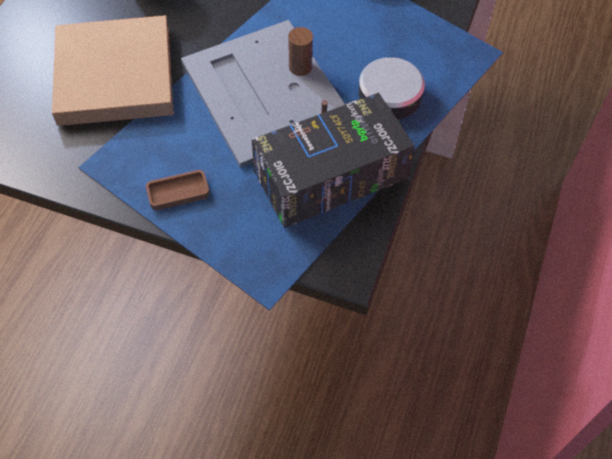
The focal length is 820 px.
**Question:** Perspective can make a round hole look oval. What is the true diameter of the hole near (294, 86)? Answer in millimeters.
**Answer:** 15

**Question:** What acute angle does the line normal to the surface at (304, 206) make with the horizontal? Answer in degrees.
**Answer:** 0

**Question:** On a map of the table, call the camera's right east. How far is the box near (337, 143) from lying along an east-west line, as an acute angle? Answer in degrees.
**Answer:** 25

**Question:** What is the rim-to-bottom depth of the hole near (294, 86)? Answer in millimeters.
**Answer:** 4

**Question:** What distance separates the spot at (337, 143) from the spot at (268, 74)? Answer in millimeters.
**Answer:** 191

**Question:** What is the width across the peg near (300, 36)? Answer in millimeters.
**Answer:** 32

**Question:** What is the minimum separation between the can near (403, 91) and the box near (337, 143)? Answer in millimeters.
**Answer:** 11

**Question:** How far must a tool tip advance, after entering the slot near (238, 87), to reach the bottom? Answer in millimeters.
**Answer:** 7

